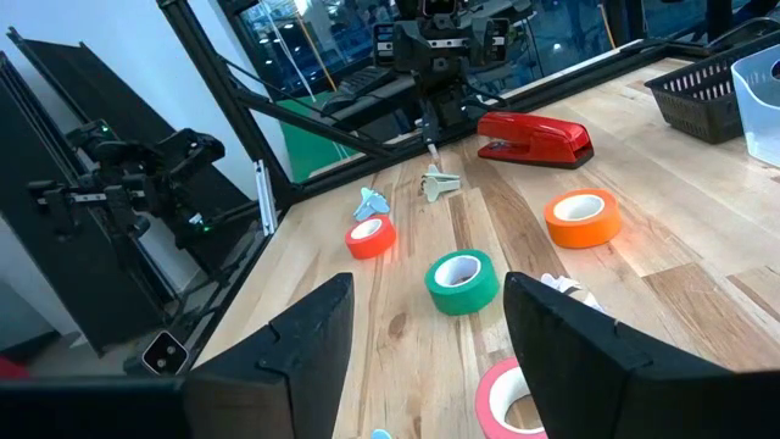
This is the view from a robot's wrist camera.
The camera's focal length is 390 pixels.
A gripper starting at the camera moves straight at a fixed speed. Which of the red stapler or the pink tape roll takes less time to reach?
the pink tape roll
If the items were listed from top to bottom as they appear in the image, would the pink tape roll come after the red stapler?
yes
Once the photo is flipped top to bottom, which side of the frame holds the red stapler, right or left?
right
If the gripper and the red stapler were listed in the camera's left-to-right order, would the red stapler come first?
no
